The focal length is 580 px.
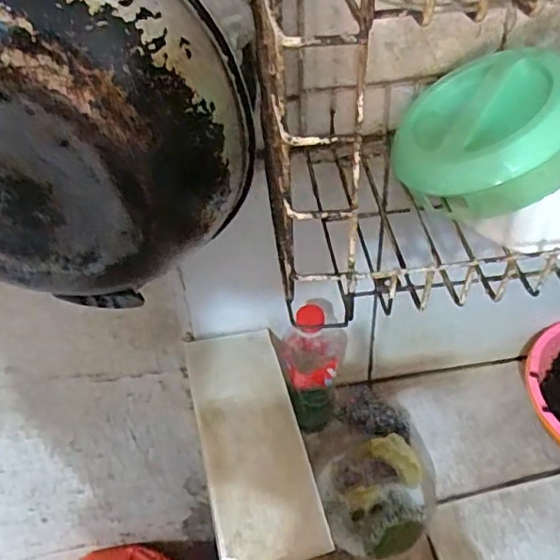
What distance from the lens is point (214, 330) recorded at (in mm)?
694

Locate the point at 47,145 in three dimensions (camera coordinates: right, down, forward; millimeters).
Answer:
(-134, -78, 333)

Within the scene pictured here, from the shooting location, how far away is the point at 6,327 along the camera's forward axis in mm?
658

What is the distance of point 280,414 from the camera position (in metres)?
0.61

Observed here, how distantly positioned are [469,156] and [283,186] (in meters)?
0.15

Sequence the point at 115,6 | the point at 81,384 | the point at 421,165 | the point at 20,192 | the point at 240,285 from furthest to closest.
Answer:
1. the point at 81,384
2. the point at 240,285
3. the point at 421,165
4. the point at 20,192
5. the point at 115,6

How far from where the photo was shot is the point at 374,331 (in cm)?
71.7

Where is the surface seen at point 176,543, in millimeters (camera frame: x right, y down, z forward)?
(-194, 496, 1109)

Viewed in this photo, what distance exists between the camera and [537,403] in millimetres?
687

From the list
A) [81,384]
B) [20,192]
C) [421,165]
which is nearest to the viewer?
[20,192]

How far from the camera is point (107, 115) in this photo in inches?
12.78

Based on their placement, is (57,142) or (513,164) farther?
(513,164)

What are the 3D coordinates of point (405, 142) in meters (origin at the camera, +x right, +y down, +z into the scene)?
(0.103, -0.112, 0.467)

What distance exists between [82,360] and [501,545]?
0.54 m

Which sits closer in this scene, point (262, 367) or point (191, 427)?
point (262, 367)

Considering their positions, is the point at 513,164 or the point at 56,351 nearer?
the point at 513,164

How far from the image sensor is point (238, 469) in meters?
0.60

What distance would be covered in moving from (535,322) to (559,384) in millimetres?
85

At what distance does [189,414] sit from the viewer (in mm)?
834

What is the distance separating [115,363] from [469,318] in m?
0.45

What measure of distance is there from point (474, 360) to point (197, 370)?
1.292ft

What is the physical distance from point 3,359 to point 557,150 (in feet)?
2.08

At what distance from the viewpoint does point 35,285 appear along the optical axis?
44.0cm
